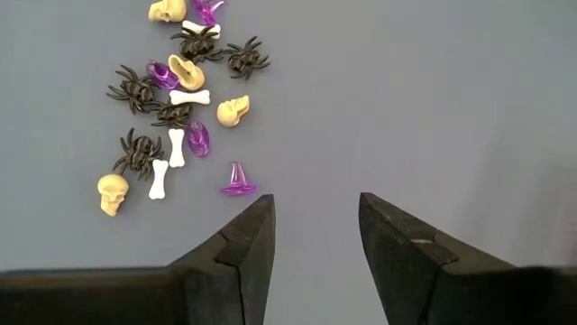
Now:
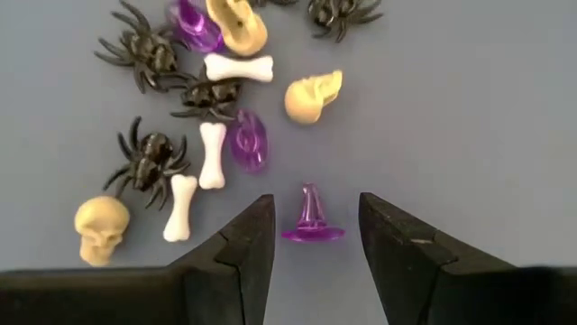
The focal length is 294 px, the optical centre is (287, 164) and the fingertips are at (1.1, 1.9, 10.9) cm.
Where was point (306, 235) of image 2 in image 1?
[233, 189]
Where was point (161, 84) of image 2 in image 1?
[145, 108]
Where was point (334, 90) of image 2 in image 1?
[244, 106]
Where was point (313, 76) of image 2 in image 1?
[232, 99]
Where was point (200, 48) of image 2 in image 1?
[167, 87]
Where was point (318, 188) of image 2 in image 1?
[241, 164]
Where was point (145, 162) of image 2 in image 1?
[137, 153]
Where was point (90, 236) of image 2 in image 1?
[106, 194]
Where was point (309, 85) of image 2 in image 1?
[229, 104]
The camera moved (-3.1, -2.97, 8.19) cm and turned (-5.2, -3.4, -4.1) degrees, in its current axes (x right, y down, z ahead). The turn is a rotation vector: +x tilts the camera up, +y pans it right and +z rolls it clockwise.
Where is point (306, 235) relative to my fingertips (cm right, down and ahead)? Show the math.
In image 1: (233, 189)
Lens distortion: small
With the camera's turn undone = (233, 189) rotated by (5.2, 3.4, 4.1) degrees = (250, 159)
Disparity in y = 159 − 235 = -76 px
Pixels from centre = 159 − 164 = -5 px
Depth = (focal length × move down − pixels from centre × move ahead) / disparity = (294 × (-2.97) − (-5) × 8.19) / (-76) = (-873.18 − (-40.95)) / (-76) = -832.23 / (-76) = 11.0 cm
Right of the camera = (x − centre x) × depth / focal length = (306 − 287) × 11.0 / 294 = 0.7 cm
Down from the camera = (y − centre y) × depth / focal length = (235 − 164) × 11.0 / 294 = 2.7 cm
From the fingertips = (right, down, depth) − fingertips = (0.7, 2.7, 11.0) − (1.1, 1.9, 10.9) = (-0.4, 0.8, 0.1) cm
Between the fingers? yes
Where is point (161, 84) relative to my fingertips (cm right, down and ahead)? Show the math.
In image 1: (145, 108)
Lens distortion: small
With the camera's turn undone = (145, 108) rotated by (5.2, 3.4, 4.1) degrees = (168, 72)
Disparity in y = 72 − 84 = -12 px
Pixels from centre = 72 − 164 = -92 px
Depth = (focal length × move down − pixels from centre × move ahead) / disparity = (294 × (-2.97) − (-92) × 8.19) / (-12) = (-873.18 − (-753.48)) / (-12) = -119.7 / (-12) = 10.0 cm
Right of the camera = (x − centre x) × depth / focal length = (161 − 287) × 10.0 / 294 = -4.3 cm
Down from the camera = (y − centre y) × depth / focal length = (84 − 164) × 10.0 / 294 = -2.7 cm
From the fingertips = (right, down, depth) − fingertips = (-4.3, -2.7, 10.0) − (1.1, 1.9, 10.9) = (-5.4, -4.6, -0.9) cm
Between the fingers? no
